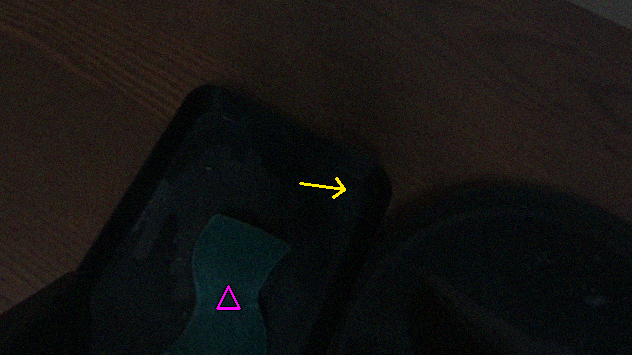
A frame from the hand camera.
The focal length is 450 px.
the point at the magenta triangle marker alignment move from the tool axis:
Left: 17 mm, down: 181 mm
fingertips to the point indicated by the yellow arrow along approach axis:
265 mm
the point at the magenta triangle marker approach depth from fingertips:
176 mm
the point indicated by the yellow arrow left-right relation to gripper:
Right
